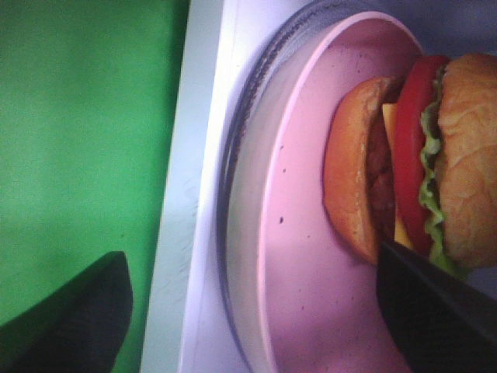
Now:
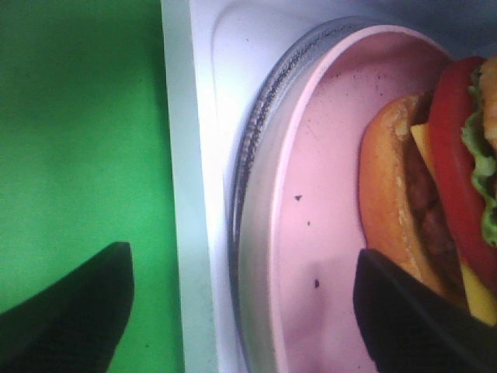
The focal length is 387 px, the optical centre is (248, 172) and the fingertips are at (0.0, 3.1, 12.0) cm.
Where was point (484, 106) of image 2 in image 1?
[442, 98]
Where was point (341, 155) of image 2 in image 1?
[321, 118]
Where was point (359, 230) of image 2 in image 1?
[320, 183]
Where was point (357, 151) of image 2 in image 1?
[331, 117]
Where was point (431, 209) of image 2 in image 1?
[383, 173]
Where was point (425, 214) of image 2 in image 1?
[377, 177]
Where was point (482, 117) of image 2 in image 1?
[439, 107]
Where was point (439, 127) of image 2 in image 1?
[405, 109]
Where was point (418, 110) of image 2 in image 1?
[388, 91]
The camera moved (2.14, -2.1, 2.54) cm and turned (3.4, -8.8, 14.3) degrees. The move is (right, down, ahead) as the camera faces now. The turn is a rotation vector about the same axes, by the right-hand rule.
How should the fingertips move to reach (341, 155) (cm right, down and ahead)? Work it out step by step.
Same point in image 1: (321, 118)
Lens distortion: small
Without the rotation = (321, 118) rotated by (-3.4, 8.8, -14.3) degrees = (370, 115)
Disparity in y = 115 − 155 = -40 px
Pixels from centre = 115 − 172 = -57 px
Depth = (focal length × move down − pixels from centre × move ahead) / disparity = (387 × (-2.1) − (-57) × 2.54) / (-40) = (-812.7 − (-144.78)) / (-40) = -667.92 / (-40) = 16.7 cm
Right of the camera = (x − centre x) × depth / focal length = (341 − 248) × 16.7 / 387 = 4.0 cm
Down from the camera = (y − centre y) × depth / focal length = (155 − 172) × 16.7 / 387 = -0.7 cm
From the fingertips = (right, down, depth) − fingertips = (4.0, -0.7, 16.7) − (0.0, 3.1, 12.0) = (4.0, -3.8, 4.7) cm
Would the fingertips close on that exact spot? no
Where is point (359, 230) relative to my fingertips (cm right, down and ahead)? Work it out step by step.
Same point in image 1: (320, 183)
Lens distortion: small
Without the rotation = (320, 183) rotated by (-3.4, 8.8, -14.3) degrees = (387, 180)
Disparity in y = 180 − 230 = -50 px
Pixels from centre = 180 − 172 = 8 px
Depth = (focal length × move down − pixels from centre × move ahead) / disparity = (387 × (-2.1) − 8 × 2.54) / (-50) = (-812.7 − 20.32) / (-50) = -833.02 / (-50) = 16.7 cm
Right of the camera = (x − centre x) × depth / focal length = (359 − 248) × 16.7 / 387 = 4.8 cm
Down from the camera = (y − centre y) × depth / focal length = (230 − 172) × 16.7 / 387 = 2.5 cm
From the fingertips = (right, down, depth) − fingertips = (4.8, 2.5, 16.7) − (0.0, 3.1, 12.0) = (4.8, -0.6, 4.7) cm
Would the fingertips close on that exact spot? no
